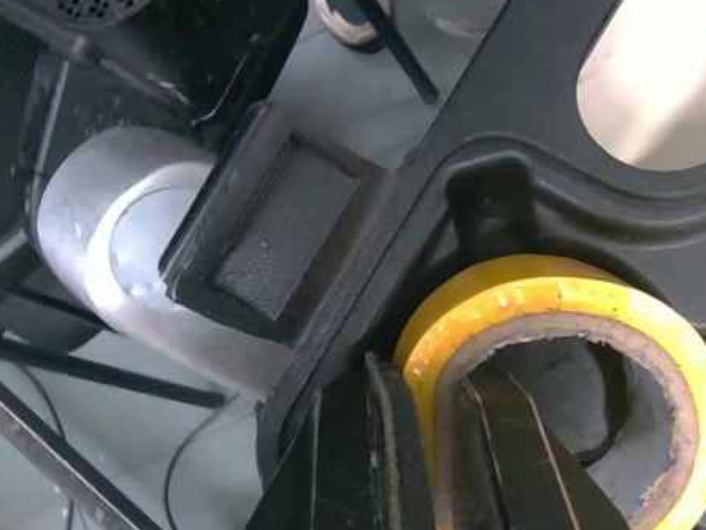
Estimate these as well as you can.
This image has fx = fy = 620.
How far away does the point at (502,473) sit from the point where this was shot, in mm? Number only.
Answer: 67
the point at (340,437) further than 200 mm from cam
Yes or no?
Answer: no
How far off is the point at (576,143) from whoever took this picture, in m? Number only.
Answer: 0.094
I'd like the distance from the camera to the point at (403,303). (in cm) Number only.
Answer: 9.9
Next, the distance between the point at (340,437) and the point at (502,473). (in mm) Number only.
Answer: 19
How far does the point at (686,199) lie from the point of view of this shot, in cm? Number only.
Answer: 9.1
